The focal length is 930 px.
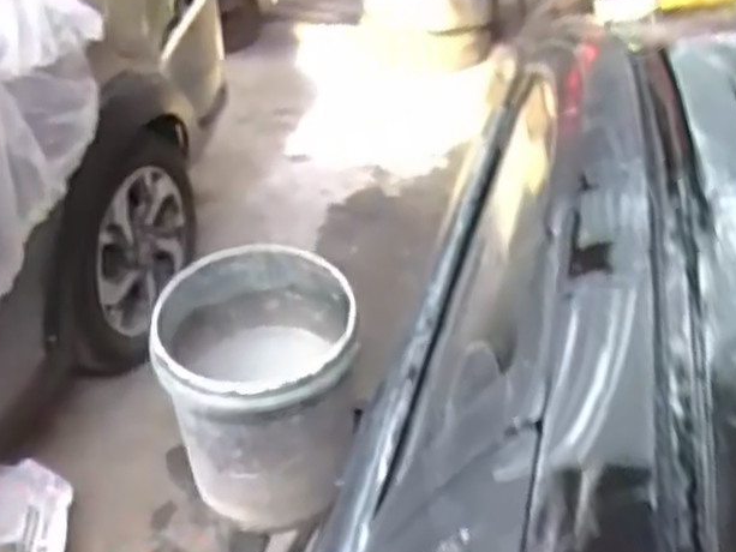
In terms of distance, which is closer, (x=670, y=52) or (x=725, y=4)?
(x=670, y=52)

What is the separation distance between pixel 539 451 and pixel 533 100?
939 millimetres

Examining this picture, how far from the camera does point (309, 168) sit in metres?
2.90

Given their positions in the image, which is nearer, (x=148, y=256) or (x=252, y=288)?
(x=252, y=288)

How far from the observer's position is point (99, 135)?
186.5cm

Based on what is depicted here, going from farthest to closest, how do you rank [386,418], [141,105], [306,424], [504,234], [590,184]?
1. [141,105]
2. [306,424]
3. [504,234]
4. [386,418]
5. [590,184]

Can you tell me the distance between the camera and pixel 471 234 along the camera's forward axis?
1307 millimetres

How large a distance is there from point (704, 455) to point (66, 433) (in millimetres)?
2067

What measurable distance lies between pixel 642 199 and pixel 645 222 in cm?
2.3

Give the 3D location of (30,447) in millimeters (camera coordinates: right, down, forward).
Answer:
(-851, 431, 2342)

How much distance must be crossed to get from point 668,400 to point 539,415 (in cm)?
7.3

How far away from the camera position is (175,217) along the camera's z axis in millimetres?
2329

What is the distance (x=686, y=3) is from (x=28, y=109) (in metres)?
1.27

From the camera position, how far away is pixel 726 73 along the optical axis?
2.797 feet

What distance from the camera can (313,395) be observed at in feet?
4.29

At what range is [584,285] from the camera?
621 mm

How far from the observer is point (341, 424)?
4.562 feet

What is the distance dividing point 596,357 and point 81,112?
58.90 inches

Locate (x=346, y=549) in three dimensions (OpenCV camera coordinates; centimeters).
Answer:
(-2.2, 27.6, 94.3)

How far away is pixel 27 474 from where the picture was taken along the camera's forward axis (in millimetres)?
1894

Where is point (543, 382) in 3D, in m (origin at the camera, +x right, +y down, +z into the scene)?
(0.109, 0.066, 0.578)

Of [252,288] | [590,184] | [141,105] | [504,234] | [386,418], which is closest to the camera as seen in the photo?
[590,184]

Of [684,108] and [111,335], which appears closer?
[684,108]
